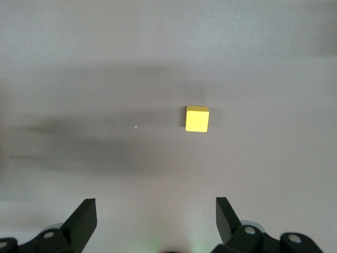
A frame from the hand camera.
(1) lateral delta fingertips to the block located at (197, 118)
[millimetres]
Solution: 78 millimetres to the right
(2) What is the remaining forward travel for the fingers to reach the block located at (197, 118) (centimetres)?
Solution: 31.2 centimetres
